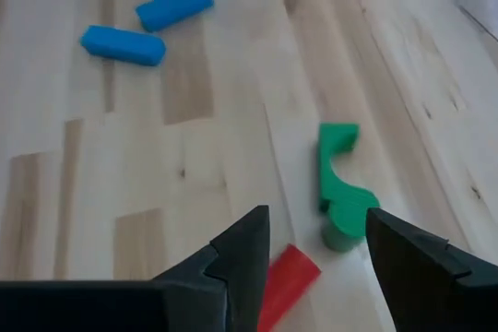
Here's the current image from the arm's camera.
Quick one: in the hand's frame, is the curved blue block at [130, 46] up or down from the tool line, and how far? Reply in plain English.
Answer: Jog 0.064m up.
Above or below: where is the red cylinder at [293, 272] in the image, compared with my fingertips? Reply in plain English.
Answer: The red cylinder at [293, 272] appears below the fingertips in the image.
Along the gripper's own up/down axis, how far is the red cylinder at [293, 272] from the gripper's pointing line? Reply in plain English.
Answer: 0.071m down in the wrist view.
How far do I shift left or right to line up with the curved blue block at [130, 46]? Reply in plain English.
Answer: Close to 0.163m to the left.
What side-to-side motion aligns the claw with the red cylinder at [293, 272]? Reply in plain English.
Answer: 0.010m to the left, approximately.
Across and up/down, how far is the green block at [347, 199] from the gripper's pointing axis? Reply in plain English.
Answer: Move the gripper 0.020m to the right and 0.021m down.
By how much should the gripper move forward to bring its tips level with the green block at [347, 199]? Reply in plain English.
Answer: 0.057m in the pointing direction.
